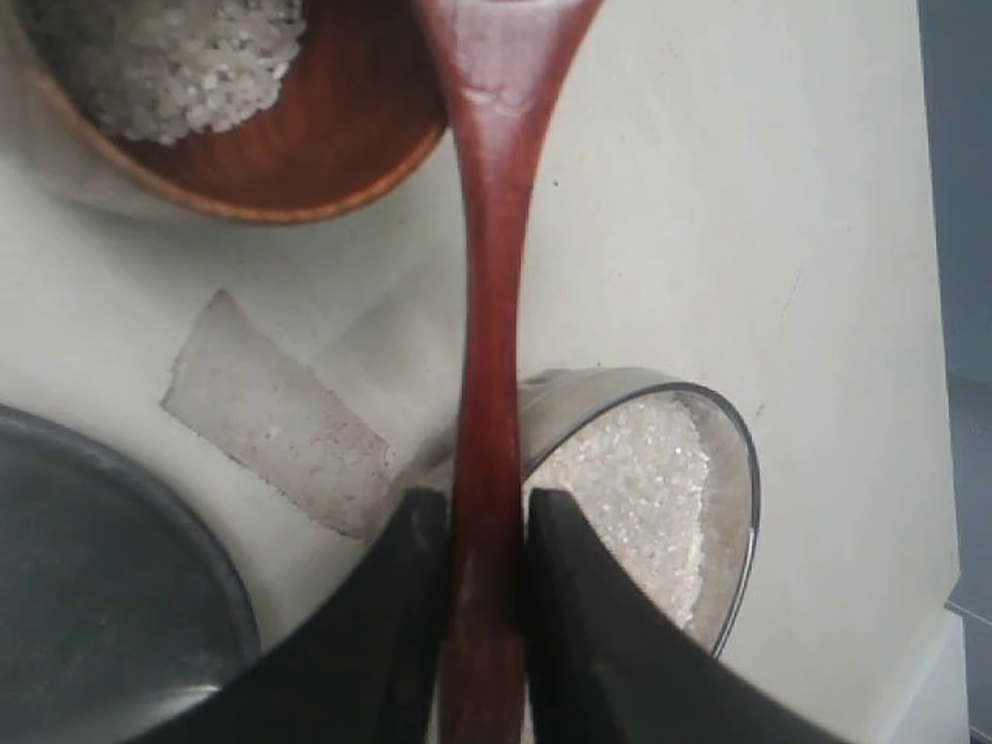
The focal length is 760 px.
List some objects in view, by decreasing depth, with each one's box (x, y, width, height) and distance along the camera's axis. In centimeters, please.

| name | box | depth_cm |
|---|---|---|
| clear cup | [394, 367, 366, 289] | 18.7 |
| brown bowl | [0, 0, 446, 223] | 13.6 |

